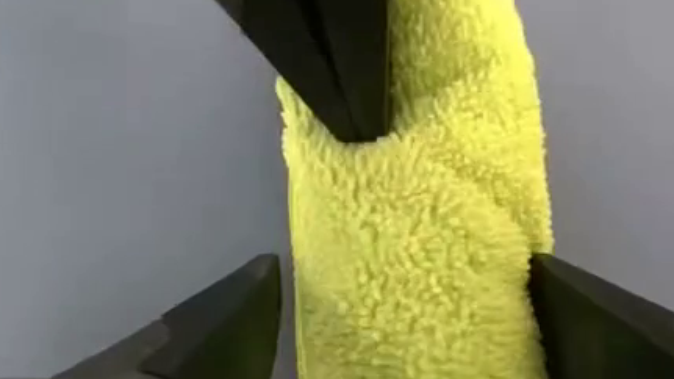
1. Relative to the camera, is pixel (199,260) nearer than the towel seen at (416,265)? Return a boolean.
false
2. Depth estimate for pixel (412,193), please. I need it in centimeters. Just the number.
10.5
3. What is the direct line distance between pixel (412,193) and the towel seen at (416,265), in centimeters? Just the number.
1.5
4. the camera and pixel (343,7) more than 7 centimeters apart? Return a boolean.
true
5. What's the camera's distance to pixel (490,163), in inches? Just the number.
4.2
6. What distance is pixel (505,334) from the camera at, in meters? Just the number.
0.096
